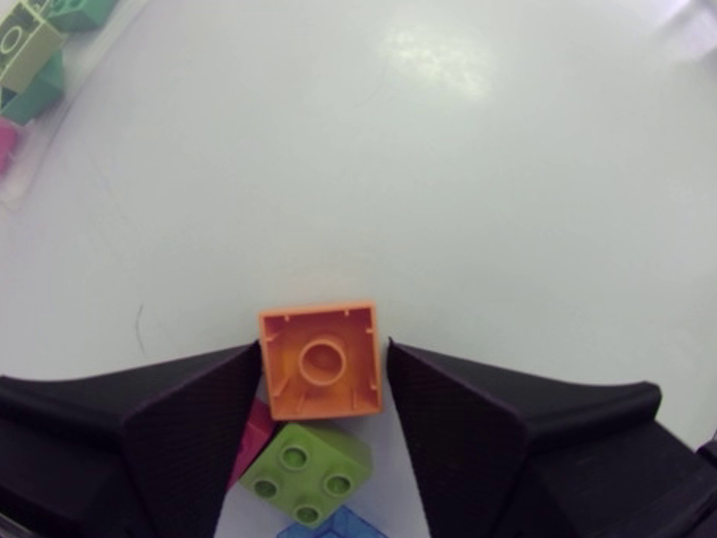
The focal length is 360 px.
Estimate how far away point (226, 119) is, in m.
0.122
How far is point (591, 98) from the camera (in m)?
0.111
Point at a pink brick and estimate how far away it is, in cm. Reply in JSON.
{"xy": [259, 428], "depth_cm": 9.9}
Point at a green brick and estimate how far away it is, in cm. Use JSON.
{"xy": [311, 467], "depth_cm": 9.4}
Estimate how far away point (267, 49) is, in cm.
12.2
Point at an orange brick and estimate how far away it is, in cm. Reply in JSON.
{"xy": [318, 338], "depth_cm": 9.6}
